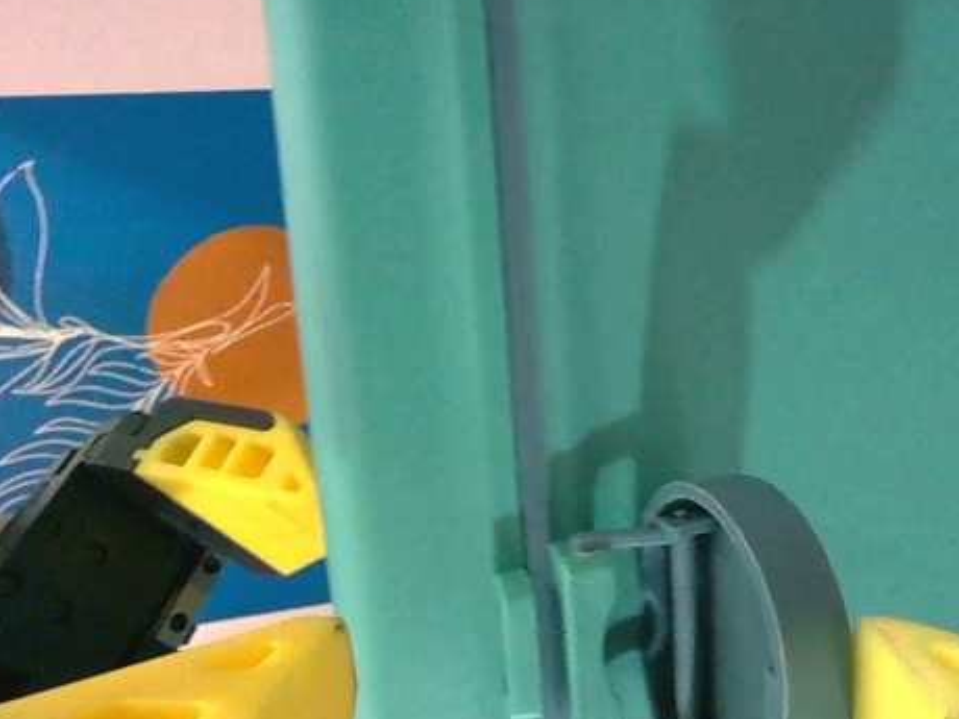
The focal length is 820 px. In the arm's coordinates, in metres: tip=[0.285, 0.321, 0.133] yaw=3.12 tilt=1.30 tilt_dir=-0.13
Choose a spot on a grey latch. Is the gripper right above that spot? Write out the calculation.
Grey latch: at (761, 682)
Where the gripper would land: (742, 633)
Error right in the picture ≈ 0.004 m
Error up in the picture ≈ -0.004 m
Picture right, in the arm's axes = (cos(yaw), sin(yaw)) = (cos(3.12), sin(3.12)) = (-1.000, 0.022)
Picture up, in the arm's axes = (-sin(yaw), cos(yaw)) = (-0.022, -1.000)
Move = error right · picture right + error up · picture up = 0.004 · (-1.000, 0.022) + (-0.004) · (-0.022, -1.000) = (-0.004, 0.004) m
Target = tip + move = (0.285, 0.321) + (-0.004, 0.004) = (0.281, 0.325) m
Distance to move = √((-0.004)² + 0.004²) = 0.006 m
Lined up (within 0.02 m)? 0.006 < 0.02, so yes
